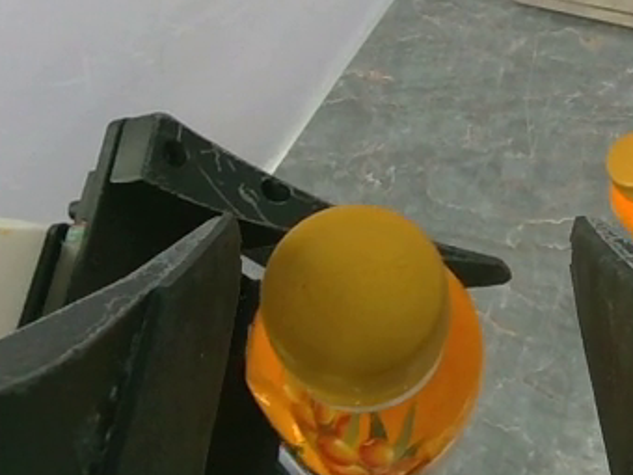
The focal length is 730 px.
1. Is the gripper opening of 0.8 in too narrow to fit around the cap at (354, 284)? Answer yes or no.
yes
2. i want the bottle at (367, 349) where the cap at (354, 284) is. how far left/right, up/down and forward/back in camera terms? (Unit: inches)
left 0.1 in, up 0.5 in, forward 0.2 in
